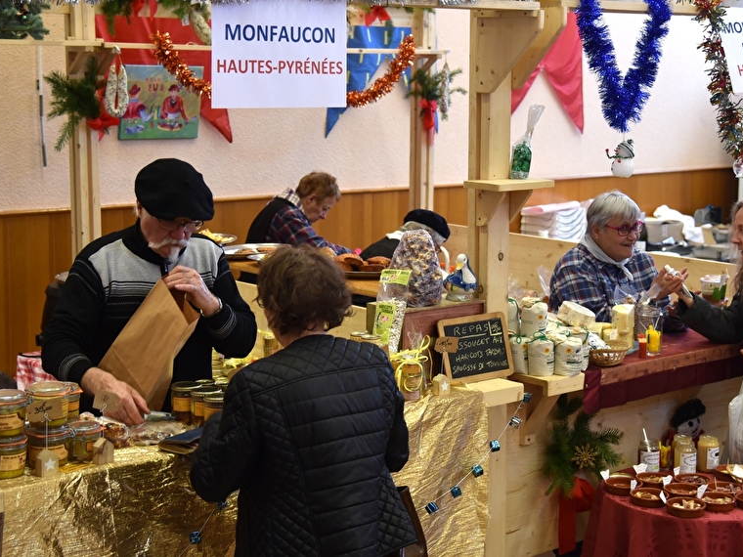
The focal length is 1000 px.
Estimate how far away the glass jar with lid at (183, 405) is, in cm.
286.1
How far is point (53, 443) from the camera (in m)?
2.52
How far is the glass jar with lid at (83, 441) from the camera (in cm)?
257.8
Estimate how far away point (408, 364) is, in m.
3.25
